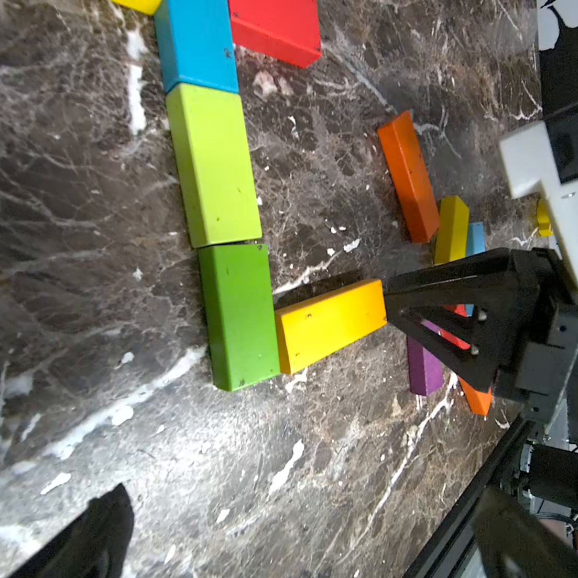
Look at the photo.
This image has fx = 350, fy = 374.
What distance lies between the green bar seen at <241, 315> and the tips of the gripper (cm)? No need to be exact. Just the number. 8
